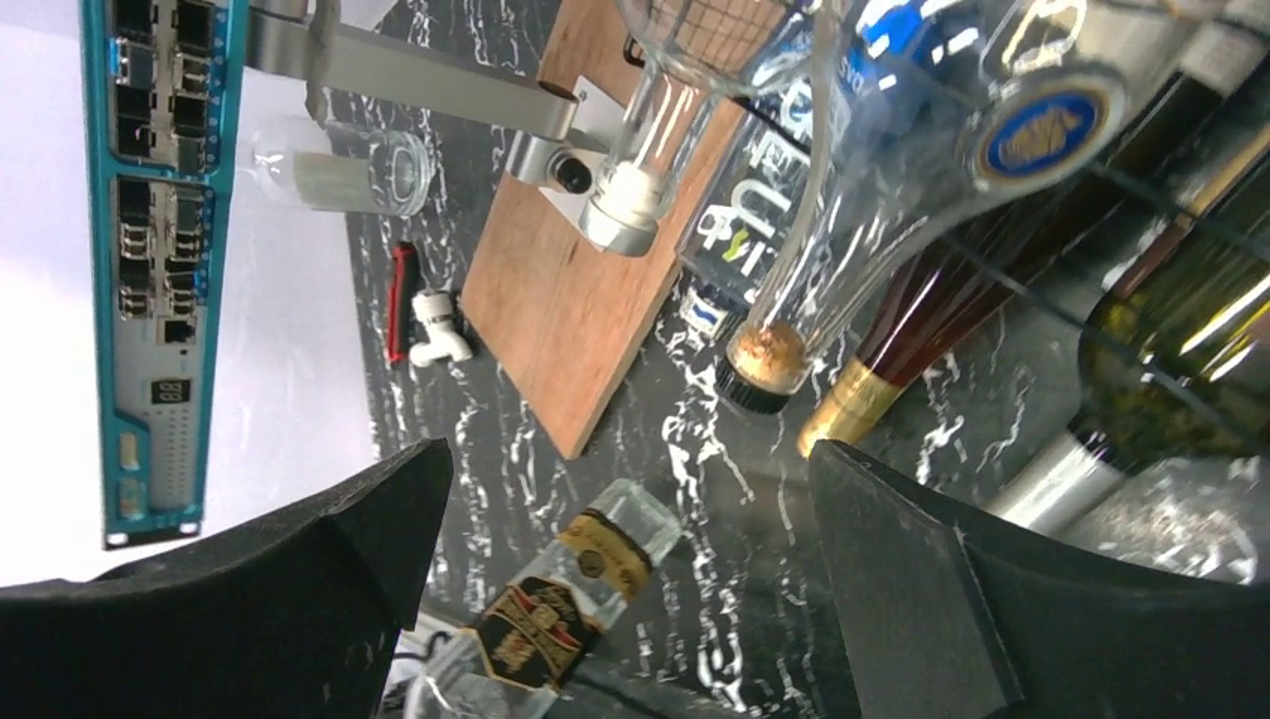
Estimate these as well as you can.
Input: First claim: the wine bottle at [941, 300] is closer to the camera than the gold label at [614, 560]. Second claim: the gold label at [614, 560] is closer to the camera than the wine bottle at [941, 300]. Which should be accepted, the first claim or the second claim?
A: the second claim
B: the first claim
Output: B
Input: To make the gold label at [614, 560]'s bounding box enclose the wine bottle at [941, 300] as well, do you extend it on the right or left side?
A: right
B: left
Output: A
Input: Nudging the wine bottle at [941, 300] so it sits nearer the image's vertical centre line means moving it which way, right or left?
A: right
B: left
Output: B
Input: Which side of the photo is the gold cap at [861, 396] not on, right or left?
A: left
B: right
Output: A
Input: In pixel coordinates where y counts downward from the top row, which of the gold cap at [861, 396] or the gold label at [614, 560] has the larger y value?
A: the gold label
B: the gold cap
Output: A
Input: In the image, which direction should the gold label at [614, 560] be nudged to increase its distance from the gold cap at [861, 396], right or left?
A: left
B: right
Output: A
